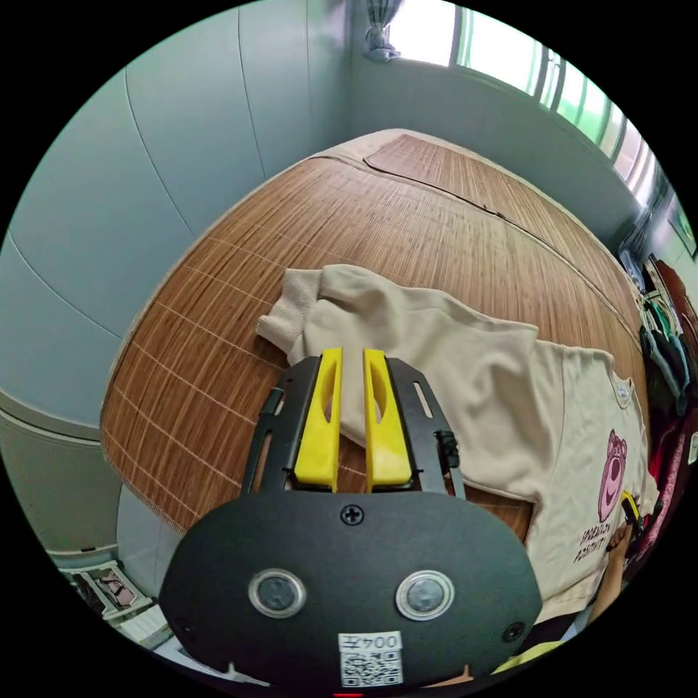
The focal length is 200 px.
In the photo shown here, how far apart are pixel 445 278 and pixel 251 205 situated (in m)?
0.401

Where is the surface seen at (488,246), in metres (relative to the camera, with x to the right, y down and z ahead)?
(0.288, -0.225, 0.337)

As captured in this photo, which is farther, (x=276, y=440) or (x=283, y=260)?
(x=283, y=260)

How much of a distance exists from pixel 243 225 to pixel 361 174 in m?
0.332

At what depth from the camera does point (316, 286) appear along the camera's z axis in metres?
0.243

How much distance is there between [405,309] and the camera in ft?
0.808

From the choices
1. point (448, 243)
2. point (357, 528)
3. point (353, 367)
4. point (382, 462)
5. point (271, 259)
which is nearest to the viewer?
point (357, 528)

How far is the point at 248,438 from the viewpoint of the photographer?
0.187 meters

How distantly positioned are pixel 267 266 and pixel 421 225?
0.290 meters

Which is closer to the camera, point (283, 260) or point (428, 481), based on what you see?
point (428, 481)

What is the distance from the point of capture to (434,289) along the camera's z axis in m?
0.255

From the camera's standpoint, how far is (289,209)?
0.327m

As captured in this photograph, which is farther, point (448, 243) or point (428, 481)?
point (448, 243)

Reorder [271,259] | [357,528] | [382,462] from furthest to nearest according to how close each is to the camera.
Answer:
[271,259]
[382,462]
[357,528]

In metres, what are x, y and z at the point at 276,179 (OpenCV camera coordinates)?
(-0.185, -0.437, 0.381)

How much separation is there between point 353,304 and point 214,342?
0.176 meters

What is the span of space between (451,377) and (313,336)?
6.32 inches

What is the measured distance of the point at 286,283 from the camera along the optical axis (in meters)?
0.244

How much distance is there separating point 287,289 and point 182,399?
0.612ft

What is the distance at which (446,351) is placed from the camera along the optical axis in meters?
0.231

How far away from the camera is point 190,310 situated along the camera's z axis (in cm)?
23.0

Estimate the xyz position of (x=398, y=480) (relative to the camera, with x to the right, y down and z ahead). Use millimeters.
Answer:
(16, 42, 61)

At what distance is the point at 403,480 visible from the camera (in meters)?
0.061
